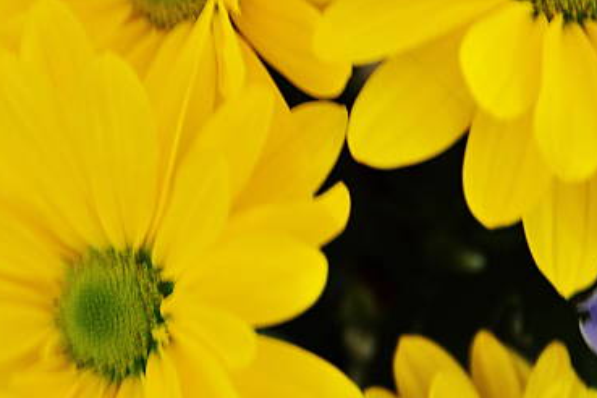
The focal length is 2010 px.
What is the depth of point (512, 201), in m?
0.200
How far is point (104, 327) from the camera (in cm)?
22.1
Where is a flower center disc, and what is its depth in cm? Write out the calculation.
Position in the image: (112, 313)
Endpoints: (107, 379), (117, 251)
Apparent size = sqrt((117 - 107)^2 + (379 - 251)^2) = 128 px
Actual size ≈ 1.4 cm
Distance from the camera = focal length * actual size / apparent size = 2010 * 1.4 / 128 = 22.0 cm
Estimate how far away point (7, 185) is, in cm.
21.7
